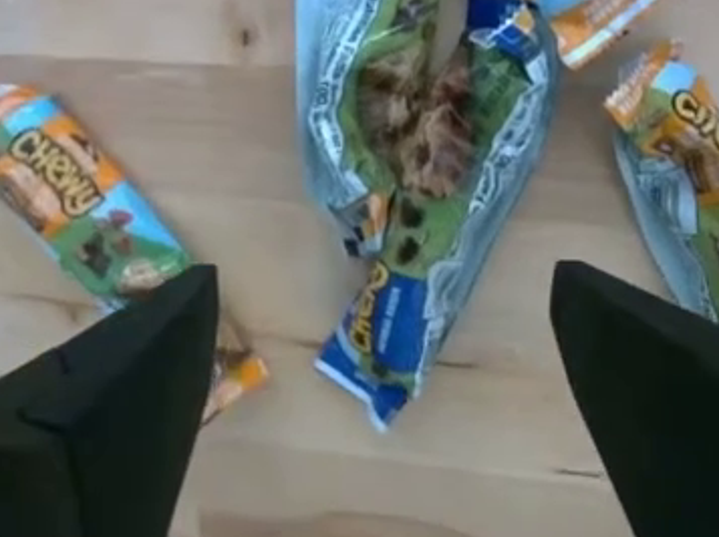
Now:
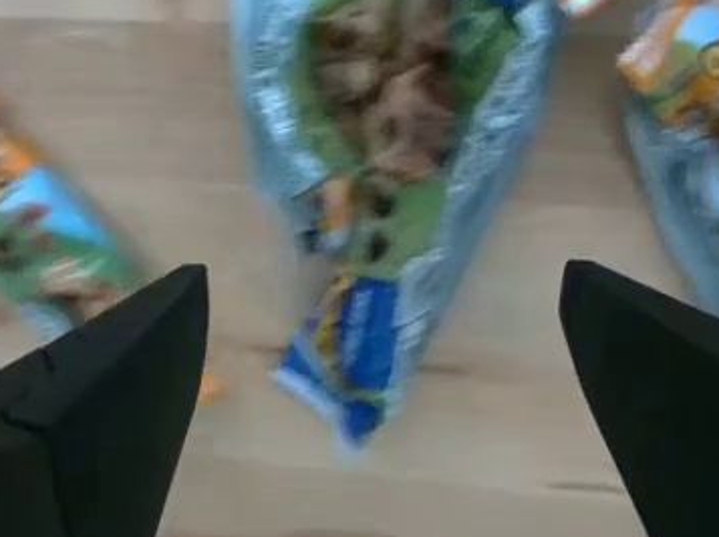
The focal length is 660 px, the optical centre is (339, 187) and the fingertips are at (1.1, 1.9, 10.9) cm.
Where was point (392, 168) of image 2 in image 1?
[422, 186]
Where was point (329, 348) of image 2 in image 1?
[363, 338]
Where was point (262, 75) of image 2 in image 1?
[320, 109]
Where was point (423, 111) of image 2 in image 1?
[448, 141]
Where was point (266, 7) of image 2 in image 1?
[327, 54]
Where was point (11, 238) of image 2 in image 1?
[100, 240]
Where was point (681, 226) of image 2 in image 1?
[659, 240]
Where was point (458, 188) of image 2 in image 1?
[477, 204]
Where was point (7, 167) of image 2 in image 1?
[100, 181]
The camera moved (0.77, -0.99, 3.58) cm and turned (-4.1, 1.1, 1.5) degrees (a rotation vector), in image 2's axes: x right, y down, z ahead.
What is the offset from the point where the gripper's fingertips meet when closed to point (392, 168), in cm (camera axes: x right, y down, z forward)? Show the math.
In image 1: (422, 186)
Lens distortion: small
Without the rotation = (422, 186) rotated by (4.1, -1.1, -1.5) degrees = (409, 137)
Shift in y = 137 - 168 = -31 px
Pixels from centre = 137 - 187 = -50 px
Depth = (focal length * move down - pixels from centre * move ahead) / shift = (660 * (-0.99) - (-50) * 3.58) / (-31) = (-653.4 - (-179)) / (-31) = -474.4 / (-31) = 15.3 cm
Right of the camera = (x - centre x) * depth / focal length = (392 - 339) * 15.3 / 660 = 1.2 cm
Down from the camera = (y - centre y) * depth / focal length = (168 - 187) * 15.3 / 660 = -0.4 cm
Offset = (right, down, depth) - fingertips = (1.2, -0.4, 15.3) - (1.1, 1.9, 10.9) = (0.1, -2.3, 4.4) cm
Between the fingers? no
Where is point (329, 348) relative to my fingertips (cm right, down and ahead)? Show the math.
In image 1: (363, 338)
Lens distortion: small
Without the rotation = (363, 338) rotated by (4.1, -1.1, -1.5) degrees = (353, 288)
Shift in y = 288 - 348 = -60 px
Pixels from centre = 288 - 187 = 101 px
Depth = (focal length * move down - pixels from centre * move ahead) / shift = (660 * (-0.99) - 101 * 3.58) / (-60) = (-653.4 - 361.58) / (-60) = -1014.98 / (-60) = 16.9 cm
Right of the camera = (x - centre x) * depth / focal length = (329 - 339) * 16.9 / 660 = -0.3 cm
Down from the camera = (y - centre y) * depth / focal length = (348 - 187) * 16.9 / 660 = 4.1 cm
Offset = (right, down, depth) - fingertips = (-0.3, 4.1, 16.9) - (1.1, 1.9, 10.9) = (-1.4, 2.2, 6.0) cm
Between the fingers? no
